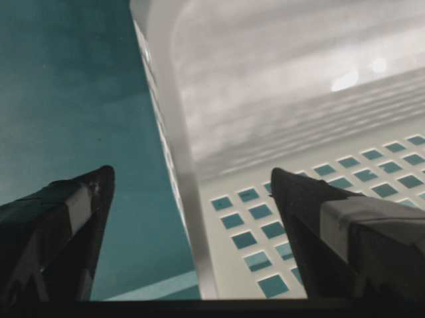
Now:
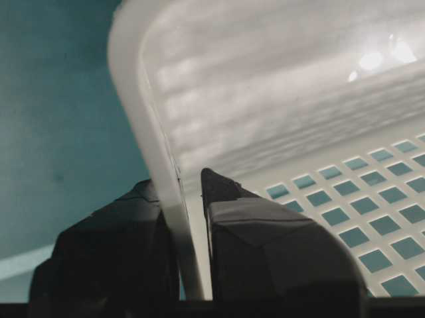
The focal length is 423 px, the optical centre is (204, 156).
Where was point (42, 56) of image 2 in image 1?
[101, 146]
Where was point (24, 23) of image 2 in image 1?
[87, 119]
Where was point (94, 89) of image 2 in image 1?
[143, 173]
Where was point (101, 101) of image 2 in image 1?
[149, 183]
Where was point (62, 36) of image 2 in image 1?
[120, 129]
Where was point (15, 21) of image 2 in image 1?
[80, 117]
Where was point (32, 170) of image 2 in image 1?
hidden
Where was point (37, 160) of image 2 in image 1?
hidden
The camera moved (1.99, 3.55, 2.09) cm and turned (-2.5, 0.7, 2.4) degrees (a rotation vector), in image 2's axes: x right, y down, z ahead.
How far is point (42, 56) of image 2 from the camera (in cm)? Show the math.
Match in image 1: (101, 146)
Lens distortion: small
With the camera's turn undone = (101, 146) rotated by (2.5, -0.7, -2.4) degrees = (95, 132)
Parallax in y = 132 - 56 = 76 px
Pixels from centre = 132 - 156 = -24 px
Depth = (focal length · move down - pixels from centre · move ahead) / parallax = (423 · 3.55 - (-24) · 2.09) / 76 = (1501.65 - (-50.16)) / 76 = 1551.81 / 76 = 20.4 cm
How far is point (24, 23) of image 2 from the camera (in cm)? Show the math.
Match in image 1: (87, 119)
Lens distortion: small
With the camera's turn undone = (87, 119) rotated by (2.5, -0.7, -2.4) degrees = (79, 105)
Parallax in y = 105 - 23 = 82 px
Pixels from centre = 105 - 156 = -51 px
Depth = (focal length · move down - pixels from centre · move ahead) / parallax = (423 · 3.55 - (-51) · 2.09) / 82 = (1501.65 - (-106.59)) / 82 = 1608.24 / 82 = 19.6 cm
